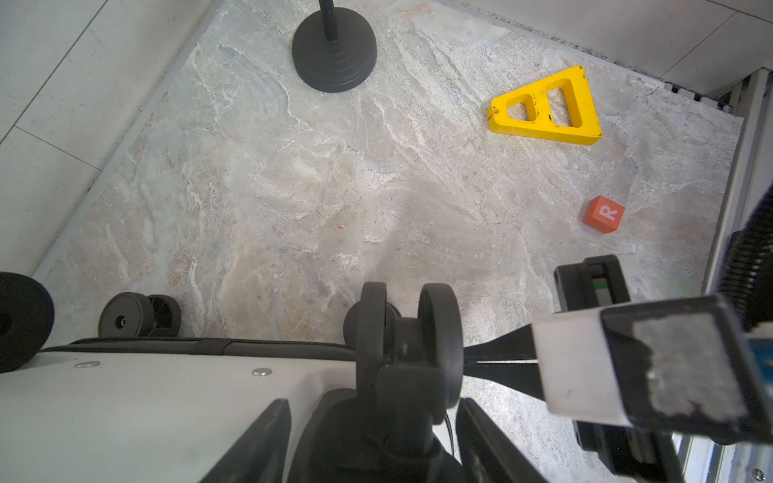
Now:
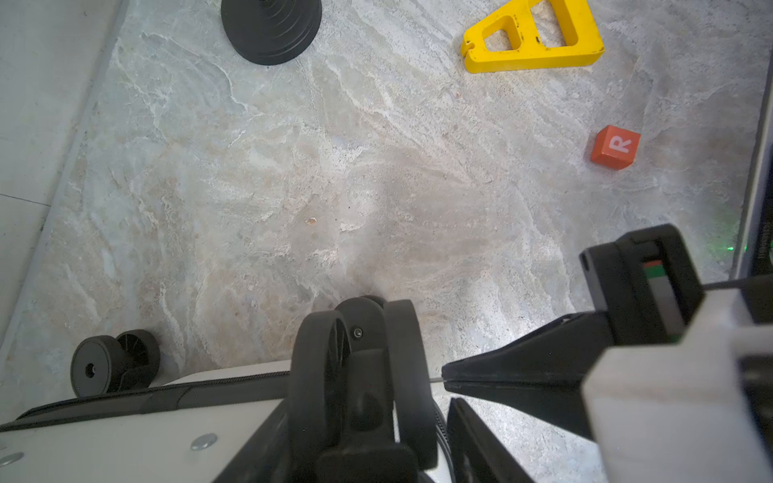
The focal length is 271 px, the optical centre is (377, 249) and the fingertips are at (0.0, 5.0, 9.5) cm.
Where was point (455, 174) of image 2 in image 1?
[469, 211]
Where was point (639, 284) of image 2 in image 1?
[589, 293]
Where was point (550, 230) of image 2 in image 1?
[544, 272]
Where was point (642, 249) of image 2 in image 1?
[592, 269]
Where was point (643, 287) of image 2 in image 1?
[592, 295]
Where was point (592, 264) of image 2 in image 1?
[559, 277]
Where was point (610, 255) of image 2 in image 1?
[571, 271]
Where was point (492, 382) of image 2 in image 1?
[492, 363]
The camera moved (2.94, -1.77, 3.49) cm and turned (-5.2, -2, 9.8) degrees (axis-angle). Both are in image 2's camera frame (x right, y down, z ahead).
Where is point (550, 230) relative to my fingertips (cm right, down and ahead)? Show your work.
In image 1: (544, 272)
Lens distortion: small, but non-square pixels can throw off triangulation
Depth ~ 26.4 cm
Right of the camera = (x - centre x) * depth / focal length = (550 - 377) * 26.4 / 271 = 16.9 cm
Down from the camera = (y - centre y) * depth / focal length = (230 - 249) * 26.4 / 271 = -1.9 cm
Offset = (right, down, depth) - fingertips = (16.9, -1.9, 26.4) - (0.0, 5.0, 9.5) = (16.9, -6.9, 16.9) cm
Between the fingers? no
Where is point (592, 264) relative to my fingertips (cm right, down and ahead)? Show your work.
In image 1: (559, 277)
Lens distortion: small, but non-square pixels can throw off triangulation
Depth ~ 10.8 cm
Right of the camera = (x - centre x) * depth / focal length = (592 - 377) * 10.8 / 271 = 8.6 cm
Down from the camera = (y - centre y) * depth / focal length = (264 - 249) * 10.8 / 271 = 0.6 cm
Offset = (right, down, depth) - fingertips = (8.6, 0.6, 10.8) - (0.0, 5.0, 9.5) = (8.6, -4.4, 1.3) cm
Between the fingers? no
